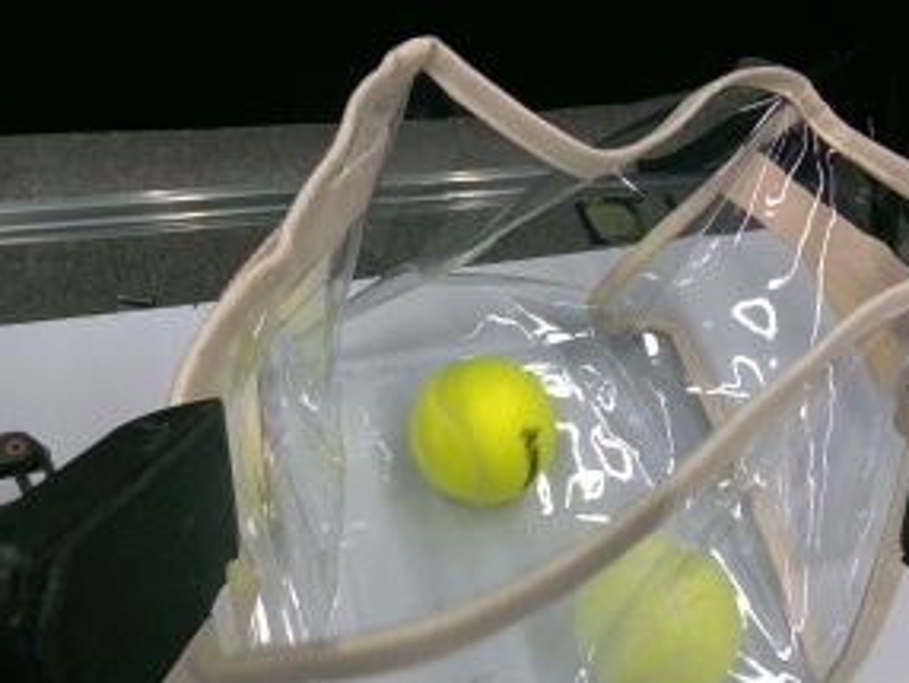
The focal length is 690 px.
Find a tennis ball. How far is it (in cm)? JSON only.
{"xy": [481, 420], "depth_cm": 29.4}
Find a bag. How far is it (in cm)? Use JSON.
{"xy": [700, 265], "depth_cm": 43.1}
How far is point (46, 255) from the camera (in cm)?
116.1
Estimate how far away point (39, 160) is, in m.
1.21
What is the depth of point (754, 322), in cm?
41.5
